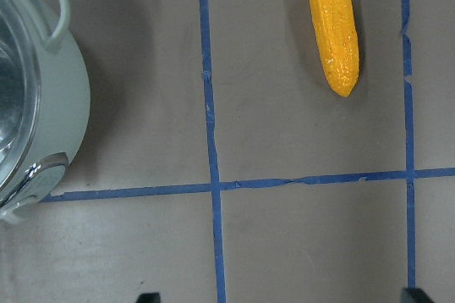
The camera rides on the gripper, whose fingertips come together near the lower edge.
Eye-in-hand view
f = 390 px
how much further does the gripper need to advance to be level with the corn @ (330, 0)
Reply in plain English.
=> About 273 mm.
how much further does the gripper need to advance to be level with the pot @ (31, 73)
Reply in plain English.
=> About 165 mm.
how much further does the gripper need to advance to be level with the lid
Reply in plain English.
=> About 241 mm.
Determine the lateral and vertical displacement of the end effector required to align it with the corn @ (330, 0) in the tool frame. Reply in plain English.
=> Go 73 mm to the right and 200 mm up.
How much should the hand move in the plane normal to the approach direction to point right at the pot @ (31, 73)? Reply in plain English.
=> The in-plane displacement from the gripper axis to the pot @ (31, 73) amounts to 187 mm to the left and 112 mm up.
